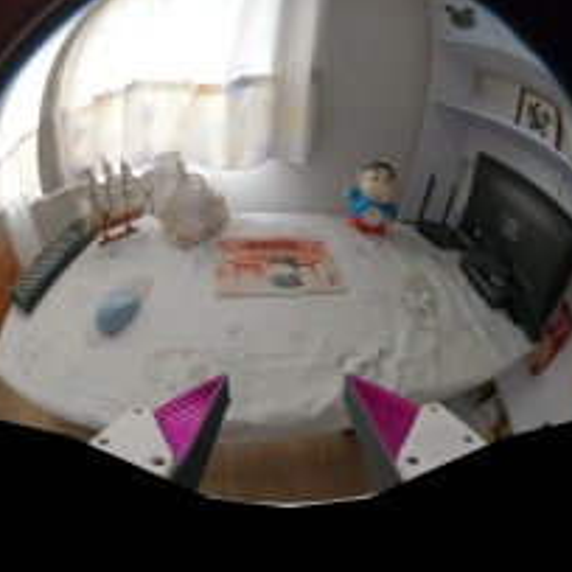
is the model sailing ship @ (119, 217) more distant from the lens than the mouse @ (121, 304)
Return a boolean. true
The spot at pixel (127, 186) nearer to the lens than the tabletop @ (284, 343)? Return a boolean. false
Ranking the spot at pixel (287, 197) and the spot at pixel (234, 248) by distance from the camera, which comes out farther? the spot at pixel (287, 197)
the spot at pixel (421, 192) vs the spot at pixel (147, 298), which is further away the spot at pixel (421, 192)
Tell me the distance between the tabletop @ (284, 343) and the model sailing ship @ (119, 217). 51.4 centimetres
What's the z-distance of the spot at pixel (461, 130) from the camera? 68.7 centimetres
